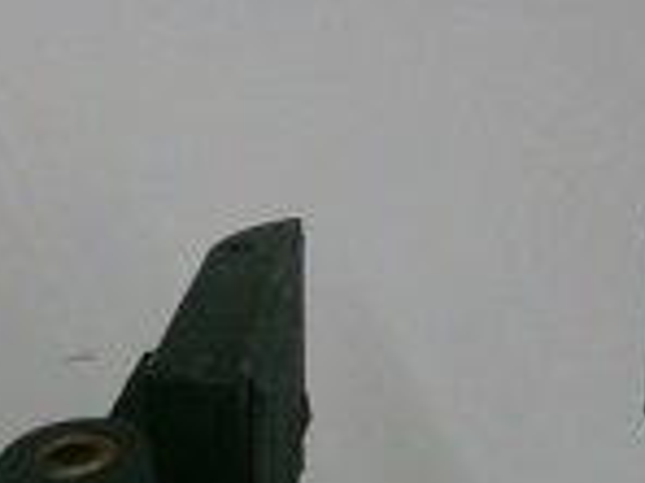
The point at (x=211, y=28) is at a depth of 0.247 m.
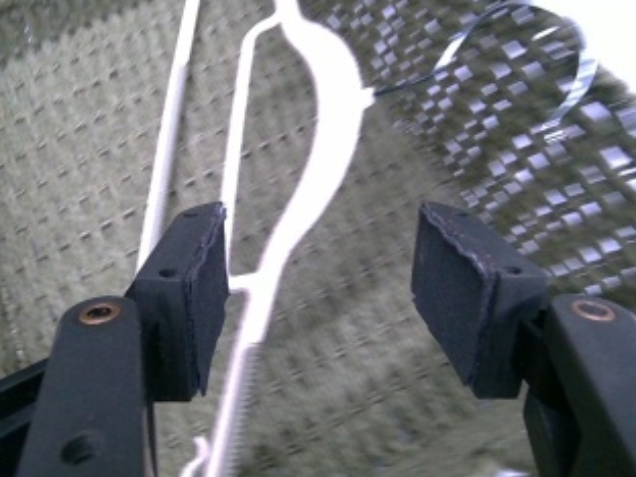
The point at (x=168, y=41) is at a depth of 0.296 m.
